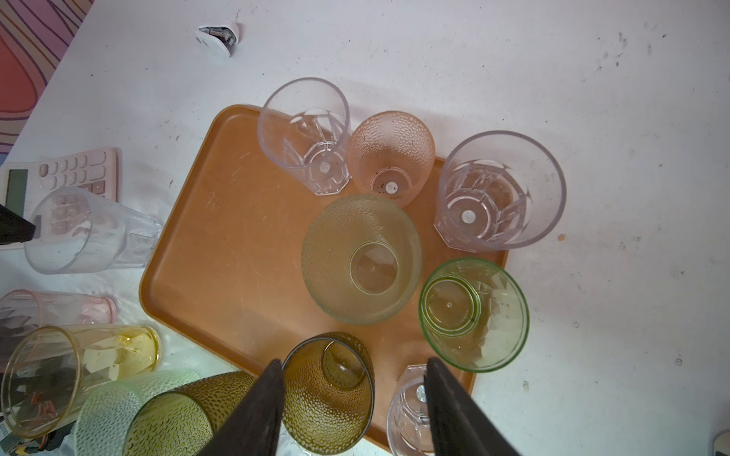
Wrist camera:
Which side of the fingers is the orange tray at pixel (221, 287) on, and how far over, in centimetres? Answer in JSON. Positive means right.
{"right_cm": -14.7}
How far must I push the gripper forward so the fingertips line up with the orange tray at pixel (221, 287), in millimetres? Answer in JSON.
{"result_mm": 179}
